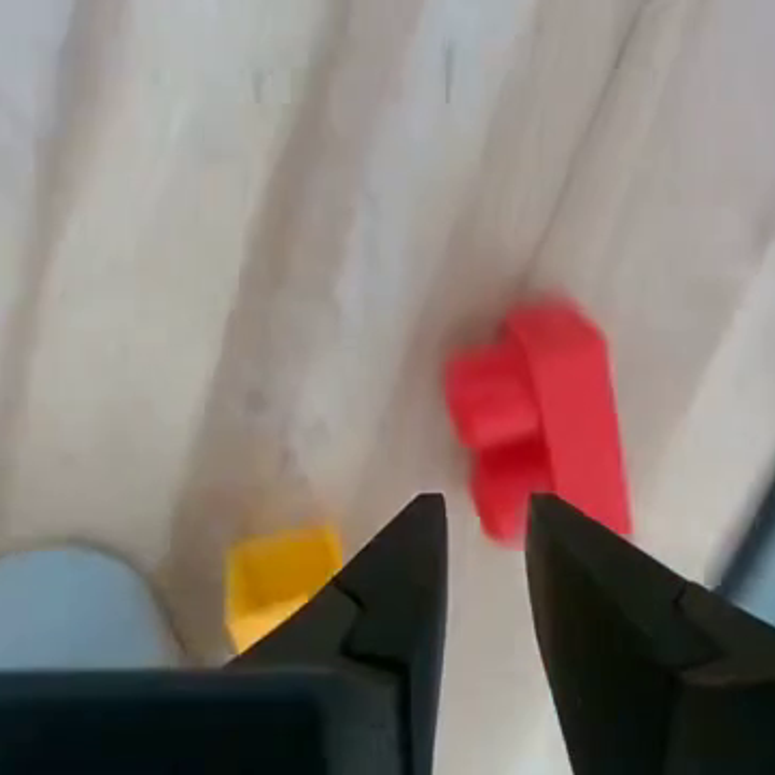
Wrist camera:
Which way in the onboard image, up or down, gets the tool pointing at the small yellow block?
1) down 2) up
Answer: 1)
What advance is still needed to bring the fingertips level with the small yellow block?
1) 6.9 centimetres 2) 14.7 centimetres
Answer: 1)
which way to nudge the arm for the small yellow block, left or right
1) left 2) right
Answer: 1)
